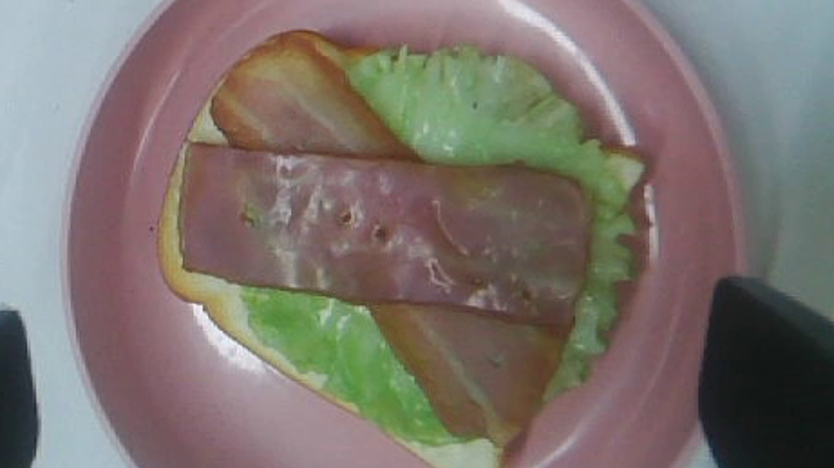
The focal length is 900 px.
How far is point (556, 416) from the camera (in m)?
0.276
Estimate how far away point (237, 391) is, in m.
0.295
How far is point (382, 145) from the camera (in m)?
0.266
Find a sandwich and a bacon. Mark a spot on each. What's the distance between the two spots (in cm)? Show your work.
Sandwich: at (400, 221), depth: about 26.3 cm
Bacon: at (485, 393), depth: about 25.5 cm
Difference across the image: about 5.3 cm
Depth difference = 26.3 - 25.5 = 0.8 cm
Distance = sqrt(difference across the image^2 + depth difference^2) = sqrt(5.3^2 + 0.8^2) = 5.4 cm
